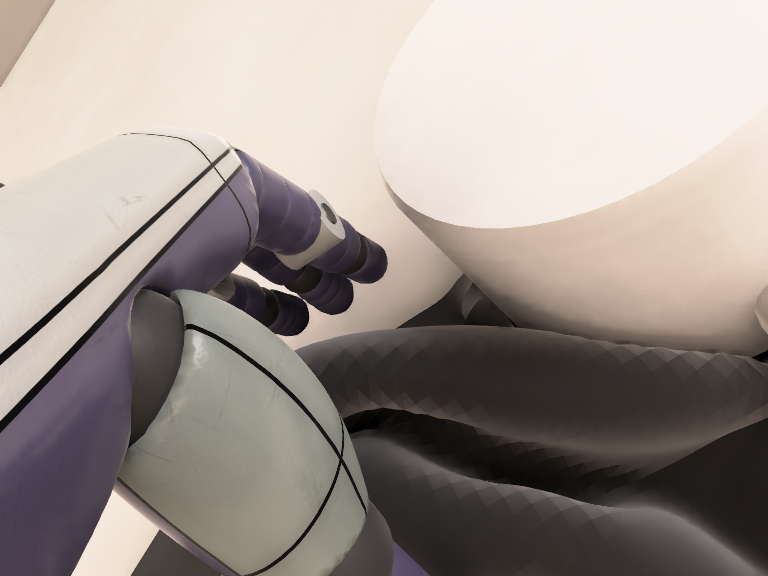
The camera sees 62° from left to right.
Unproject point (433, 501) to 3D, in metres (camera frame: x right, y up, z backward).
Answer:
(0.011, -0.049, -0.147)

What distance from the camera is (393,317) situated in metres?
0.263

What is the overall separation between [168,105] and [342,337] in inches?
15.18

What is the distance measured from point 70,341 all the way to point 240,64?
1.381 feet

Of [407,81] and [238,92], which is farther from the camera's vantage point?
[238,92]

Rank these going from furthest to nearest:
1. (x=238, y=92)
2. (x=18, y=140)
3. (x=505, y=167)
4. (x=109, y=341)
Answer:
1. (x=18, y=140)
2. (x=238, y=92)
3. (x=505, y=167)
4. (x=109, y=341)

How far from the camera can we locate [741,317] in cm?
15.0

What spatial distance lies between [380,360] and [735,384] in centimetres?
8.2

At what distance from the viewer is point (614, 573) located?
131 millimetres

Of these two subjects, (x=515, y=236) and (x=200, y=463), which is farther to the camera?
(x=515, y=236)

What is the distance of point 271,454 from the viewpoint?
8.4 centimetres

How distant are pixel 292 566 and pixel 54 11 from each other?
3.094 ft

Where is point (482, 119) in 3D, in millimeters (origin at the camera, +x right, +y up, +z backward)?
(23, 40, -153)

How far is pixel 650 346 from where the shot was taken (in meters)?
0.160

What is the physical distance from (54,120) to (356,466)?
2.148 ft

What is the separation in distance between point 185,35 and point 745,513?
1.717 feet

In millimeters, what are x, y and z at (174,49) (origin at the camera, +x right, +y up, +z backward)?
(-173, 197, -534)

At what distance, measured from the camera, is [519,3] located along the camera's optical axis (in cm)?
16.6

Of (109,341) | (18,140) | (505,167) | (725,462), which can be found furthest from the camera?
(18,140)

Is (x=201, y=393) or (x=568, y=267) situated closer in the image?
(x=201, y=393)

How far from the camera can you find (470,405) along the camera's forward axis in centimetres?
15.3

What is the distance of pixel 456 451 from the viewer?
177 mm

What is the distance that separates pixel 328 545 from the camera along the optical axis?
0.092m
